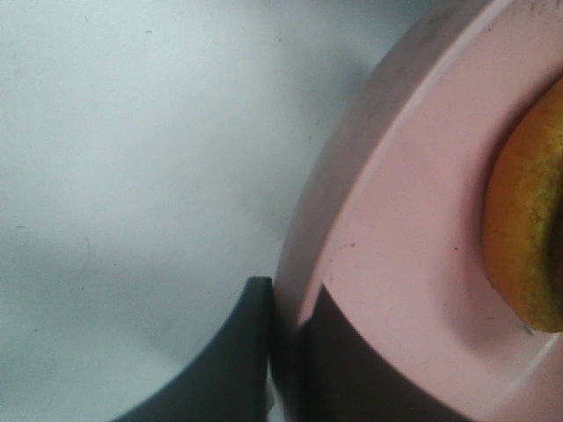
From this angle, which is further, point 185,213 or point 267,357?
point 185,213

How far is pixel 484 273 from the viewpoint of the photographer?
155mm

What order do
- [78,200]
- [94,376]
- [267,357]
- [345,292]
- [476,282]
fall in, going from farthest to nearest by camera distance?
[94,376]
[78,200]
[476,282]
[345,292]
[267,357]

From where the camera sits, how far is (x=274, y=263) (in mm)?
268

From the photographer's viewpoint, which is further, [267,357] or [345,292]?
[345,292]

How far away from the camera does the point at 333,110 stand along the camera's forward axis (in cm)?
26.0

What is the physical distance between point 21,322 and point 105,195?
0.068m

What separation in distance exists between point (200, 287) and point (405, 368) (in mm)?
131

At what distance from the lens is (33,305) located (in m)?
0.201

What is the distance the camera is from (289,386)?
0.313 feet

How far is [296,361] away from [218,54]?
0.533 ft

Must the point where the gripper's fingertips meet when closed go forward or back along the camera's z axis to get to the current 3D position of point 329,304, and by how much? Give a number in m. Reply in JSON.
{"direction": "back", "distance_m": 0.022}

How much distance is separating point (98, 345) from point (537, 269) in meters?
0.199

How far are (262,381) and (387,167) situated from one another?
2.56 inches

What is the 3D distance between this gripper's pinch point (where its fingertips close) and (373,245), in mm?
31

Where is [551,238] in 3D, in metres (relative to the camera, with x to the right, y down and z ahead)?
(0.082, 0.014, 0.134)

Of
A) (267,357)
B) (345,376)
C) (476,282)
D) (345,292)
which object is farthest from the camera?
(476,282)

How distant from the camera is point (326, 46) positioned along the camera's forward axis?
0.245 meters

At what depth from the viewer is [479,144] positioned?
133 mm

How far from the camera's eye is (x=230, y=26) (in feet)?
0.701

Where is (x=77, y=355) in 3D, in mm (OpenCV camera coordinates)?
(-101, 80, 219)

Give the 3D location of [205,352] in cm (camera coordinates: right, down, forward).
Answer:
(-1.4, 2.9, 8.0)

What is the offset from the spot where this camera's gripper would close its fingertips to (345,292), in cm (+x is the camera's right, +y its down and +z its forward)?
(1.8, -0.4, 0.2)

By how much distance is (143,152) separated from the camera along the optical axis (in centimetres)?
20.8

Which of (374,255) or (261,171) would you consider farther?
(261,171)

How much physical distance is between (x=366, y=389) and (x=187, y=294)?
0.188 meters

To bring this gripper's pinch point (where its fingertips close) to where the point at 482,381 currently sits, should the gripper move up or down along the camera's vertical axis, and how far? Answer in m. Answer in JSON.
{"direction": "down", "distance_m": 0.039}
